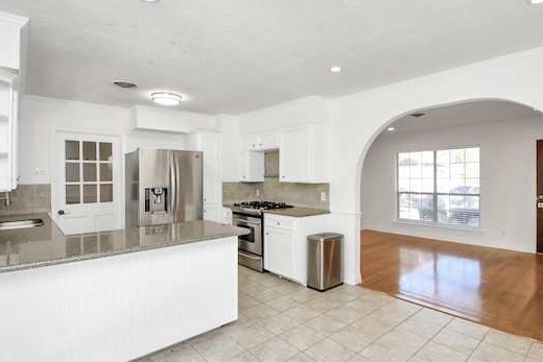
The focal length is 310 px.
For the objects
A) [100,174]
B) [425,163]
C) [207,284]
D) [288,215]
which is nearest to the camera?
[207,284]

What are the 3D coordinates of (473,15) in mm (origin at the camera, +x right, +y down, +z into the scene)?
(1352, -1109, 1993)

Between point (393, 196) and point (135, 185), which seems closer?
point (135, 185)

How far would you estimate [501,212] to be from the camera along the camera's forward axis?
5663mm

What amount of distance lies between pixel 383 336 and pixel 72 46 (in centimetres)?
356

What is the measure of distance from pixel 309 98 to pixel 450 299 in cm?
296

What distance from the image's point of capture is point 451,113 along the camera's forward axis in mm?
5061

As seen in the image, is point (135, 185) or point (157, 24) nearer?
point (157, 24)

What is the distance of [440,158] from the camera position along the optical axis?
6.62 meters

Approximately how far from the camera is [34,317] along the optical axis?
6.49 feet

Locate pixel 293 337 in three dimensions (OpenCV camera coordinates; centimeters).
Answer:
(20, 135, 266)

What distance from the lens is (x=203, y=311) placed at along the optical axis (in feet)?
8.74

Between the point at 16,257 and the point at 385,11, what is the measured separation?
2.76 m

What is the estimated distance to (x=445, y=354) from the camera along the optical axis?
92.4 inches

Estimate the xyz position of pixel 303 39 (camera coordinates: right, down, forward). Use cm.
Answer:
(25, -111, 241)

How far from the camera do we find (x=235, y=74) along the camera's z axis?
129 inches

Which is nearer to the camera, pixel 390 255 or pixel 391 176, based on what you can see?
pixel 390 255

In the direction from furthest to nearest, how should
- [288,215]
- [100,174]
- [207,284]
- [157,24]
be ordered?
[100,174]
[288,215]
[207,284]
[157,24]

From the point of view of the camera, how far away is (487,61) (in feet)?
8.93

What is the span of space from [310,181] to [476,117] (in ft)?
11.8

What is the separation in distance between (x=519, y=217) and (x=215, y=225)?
569cm

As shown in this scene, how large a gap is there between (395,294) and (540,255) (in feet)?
11.9

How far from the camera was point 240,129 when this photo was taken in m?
5.40
